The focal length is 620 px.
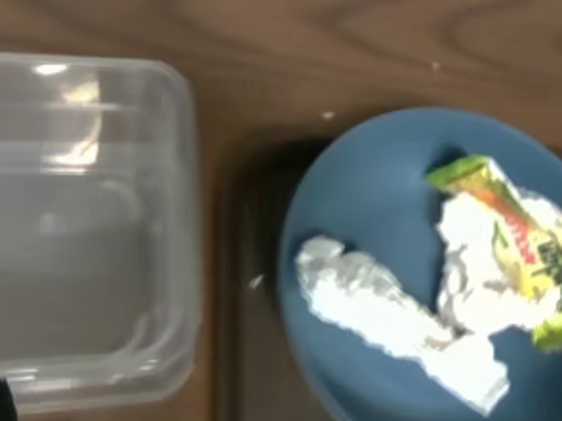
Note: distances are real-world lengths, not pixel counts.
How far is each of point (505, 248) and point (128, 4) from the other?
0.923 ft

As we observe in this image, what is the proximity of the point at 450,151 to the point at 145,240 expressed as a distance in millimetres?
184

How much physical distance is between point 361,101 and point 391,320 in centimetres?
15.7

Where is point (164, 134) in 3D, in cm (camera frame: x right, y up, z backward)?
(-5.4, 3.6, -28.8)

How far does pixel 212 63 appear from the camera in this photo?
400 millimetres

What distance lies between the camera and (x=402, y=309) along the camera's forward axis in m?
0.325

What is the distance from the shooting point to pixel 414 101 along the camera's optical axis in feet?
1.379

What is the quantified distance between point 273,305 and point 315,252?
0.044m

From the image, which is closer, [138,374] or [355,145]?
[138,374]

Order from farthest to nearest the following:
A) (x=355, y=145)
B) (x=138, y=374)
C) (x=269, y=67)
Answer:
(x=269, y=67) → (x=355, y=145) → (x=138, y=374)

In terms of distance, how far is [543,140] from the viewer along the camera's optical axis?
0.430m

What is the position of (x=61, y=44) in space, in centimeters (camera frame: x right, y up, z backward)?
(-13.7, 10.4, -38.3)

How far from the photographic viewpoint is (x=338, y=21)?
433 millimetres

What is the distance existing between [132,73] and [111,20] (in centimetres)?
14.5

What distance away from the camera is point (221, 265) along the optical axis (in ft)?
1.149

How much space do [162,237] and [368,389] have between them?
0.140m

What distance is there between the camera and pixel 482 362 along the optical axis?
0.327 m

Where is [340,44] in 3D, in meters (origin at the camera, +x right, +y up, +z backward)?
(0.041, 0.116, -0.426)

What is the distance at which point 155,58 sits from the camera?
15.48 inches

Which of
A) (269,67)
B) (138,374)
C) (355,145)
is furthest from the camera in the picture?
(269,67)

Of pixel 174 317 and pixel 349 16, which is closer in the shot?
pixel 174 317

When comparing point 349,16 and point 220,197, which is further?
point 349,16

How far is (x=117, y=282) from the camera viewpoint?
33.4 cm
